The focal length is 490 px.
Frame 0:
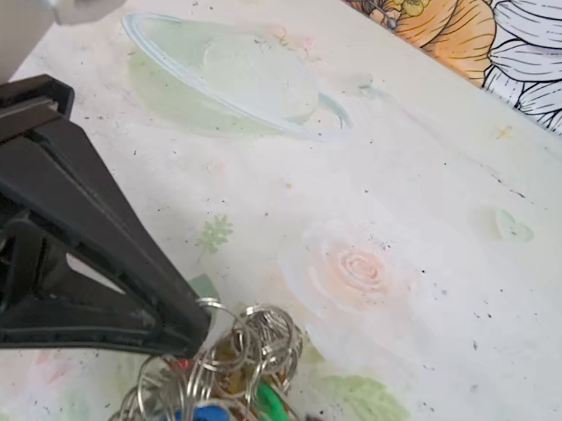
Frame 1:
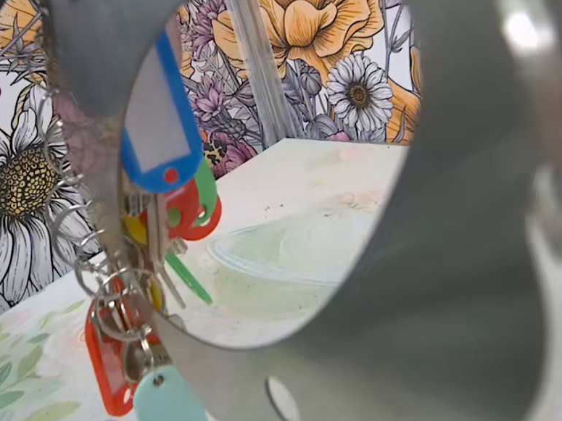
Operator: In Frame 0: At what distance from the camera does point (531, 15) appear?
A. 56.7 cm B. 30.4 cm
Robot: A
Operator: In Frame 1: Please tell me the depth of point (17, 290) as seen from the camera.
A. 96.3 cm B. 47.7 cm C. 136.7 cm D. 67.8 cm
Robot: D
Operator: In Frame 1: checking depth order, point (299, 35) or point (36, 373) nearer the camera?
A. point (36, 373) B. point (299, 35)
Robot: A
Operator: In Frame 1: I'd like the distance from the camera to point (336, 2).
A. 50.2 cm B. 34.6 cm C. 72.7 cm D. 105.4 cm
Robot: C
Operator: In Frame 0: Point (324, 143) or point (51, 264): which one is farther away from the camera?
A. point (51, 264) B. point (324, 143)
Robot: B
